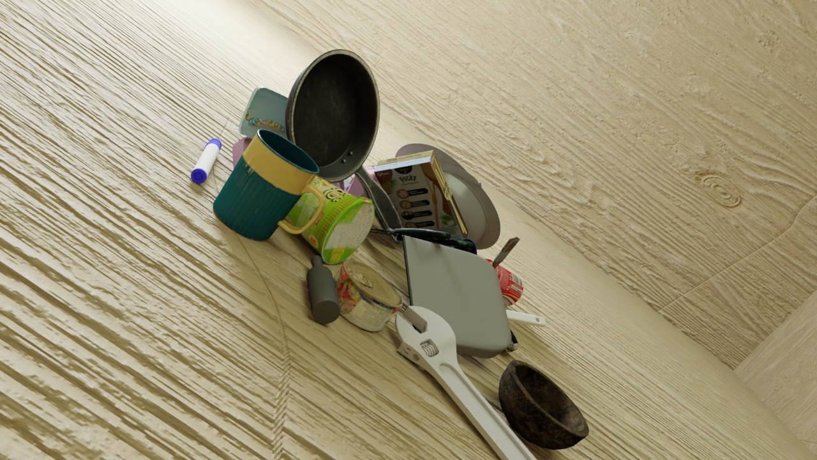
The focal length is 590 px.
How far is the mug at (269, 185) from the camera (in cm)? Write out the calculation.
Edges: (299, 148), (245, 237)
True size ≈ 12.3 cm
Size in the image = √((299 − 245)² + (237 − 148)²) = 104 px
Depth = focal length × true size / size in the image = 590 × 12.3 / 104 = 69.8 cm
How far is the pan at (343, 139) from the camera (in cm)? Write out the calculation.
Edges: (352, 52), (385, 230)
True size ≈ 27.7 cm
Size in the image = √((385 − 352)² + (230 − 52)²) = 181 px
Depth = focal length × true size / size in the image = 590 × 27.7 / 181 = 90.3 cm
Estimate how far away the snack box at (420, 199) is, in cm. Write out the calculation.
Edges: (418, 151), (455, 238)
True size ≈ 16.3 cm
Size in the image = √((455 − 418)² + (238 − 151)²) = 95 px
Depth = focal length × true size / size in the image = 590 × 16.3 / 95 = 101.2 cm
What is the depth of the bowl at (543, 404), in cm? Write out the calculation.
Edges: (503, 372), (579, 442)
True size ≈ 12.7 cm
Size in the image = √((579 − 503)² + (442 − 372)²) = 103 px
Depth = focal length × true size / size in the image = 590 × 12.7 / 103 = 72.7 cm
